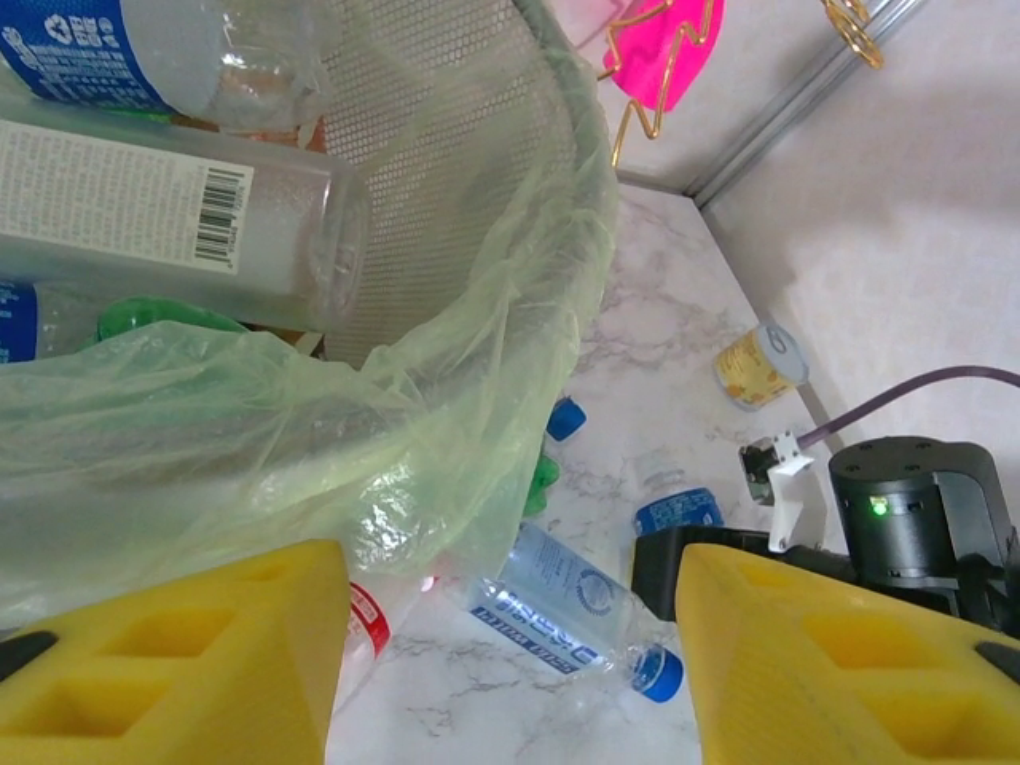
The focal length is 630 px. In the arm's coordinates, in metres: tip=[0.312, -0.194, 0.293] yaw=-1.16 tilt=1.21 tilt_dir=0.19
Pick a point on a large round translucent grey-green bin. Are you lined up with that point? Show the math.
Large round translucent grey-green bin: at (490, 179)
Going straight down, the gripper lands at: (212, 744)
Error right in the picture: about 0.010 m
Error up in the picture: about 0.148 m
Picture right, in the arm's axes = (cos(yaw), sin(yaw)) = (cos(-1.16), sin(-1.16)) = (0.399, -0.917)
Picture up, in the arm's axes = (-sin(yaw), cos(yaw)) = (0.917, 0.399)
Move = error right * picture right + error up * picture up = 0.010 * (0.399, -0.917) + 0.148 * (0.917, 0.399) = (0.140, 0.050) m
Target = tip + move = (0.312, -0.194) + (0.140, 0.050) = (0.452, -0.144) m
Length of the move = sqrt(0.140^2 + 0.050^2) = 0.149 m
Lined up (within 0.02 m)? 0.149 >= 0.02, so no
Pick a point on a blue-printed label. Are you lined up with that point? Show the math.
Blue-printed label: at (689, 509)
Going straight down, the gripper lands at: (212, 744)
Error right in the picture: about 0.292 m
Error up in the picture: about 0.173 m
Picture right, in the arm's axes = (cos(yaw), sin(yaw)) = (cos(-1.16), sin(-1.16)) = (0.399, -0.917)
Picture up, in the arm's axes = (-sin(yaw), cos(yaw)) = (0.917, 0.399)
Move = error right * picture right + error up * picture up = 0.292 * (0.399, -0.917) + 0.173 * (0.917, 0.399) = (0.275, -0.199) m
Target = tip + move = (0.312, -0.194) + (0.275, -0.199) = (0.587, -0.393) m
Length of the move = sqrt(0.275^2 + (-0.199)^2) = 0.339 m
Lined up (within 0.02 m)? 0.339 >= 0.02, so no
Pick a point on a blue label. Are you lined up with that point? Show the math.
Blue label: at (66, 47)
Going straight down, the gripper lands at: (212, 744)
Error right in the picture: about -0.117 m
Error up in the picture: about 0.150 m
Picture right, in the arm's axes = (cos(yaw), sin(yaw)) = (cos(-1.16), sin(-1.16)) = (0.399, -0.917)
Picture up, in the arm's axes = (-sin(yaw), cos(yaw)) = (0.917, 0.399)
Move = error right * picture right + error up * picture up = -0.117 * (0.399, -0.917) + 0.150 * (0.917, 0.399) = (0.091, 0.167) m
Target = tip + move = (0.312, -0.194) + (0.091, 0.167) = (0.403, -0.027) m
Length of the move = sqrt(0.091^2 + 0.167^2) = 0.190 m
Lined up (within 0.02 m)? 0.190 >= 0.02, so no
